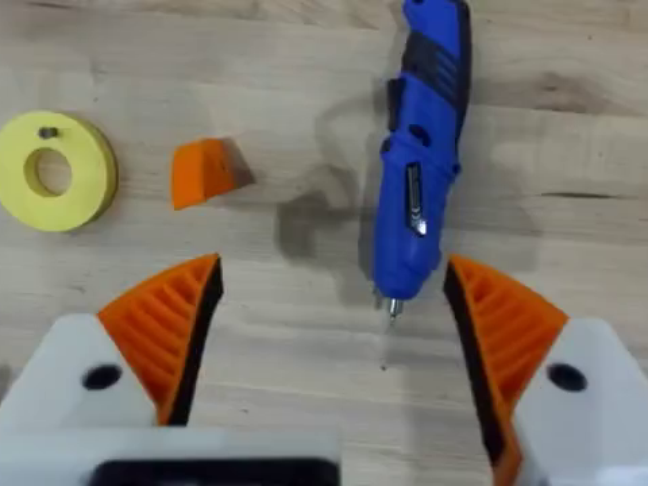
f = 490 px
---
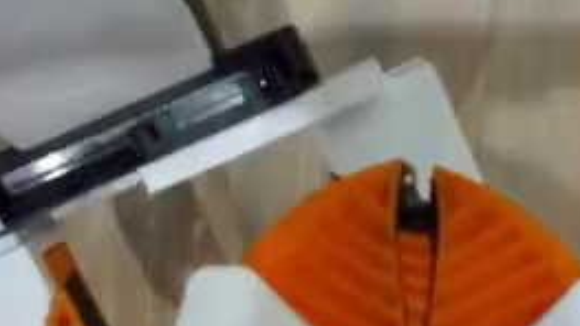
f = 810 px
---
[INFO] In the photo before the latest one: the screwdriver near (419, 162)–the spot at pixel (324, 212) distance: 8.7 cm.
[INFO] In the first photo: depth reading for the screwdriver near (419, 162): 32.6 cm.
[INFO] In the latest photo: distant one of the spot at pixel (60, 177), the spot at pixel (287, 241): The spot at pixel (60, 177).
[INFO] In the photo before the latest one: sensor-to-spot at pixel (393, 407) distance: 41.0 cm.
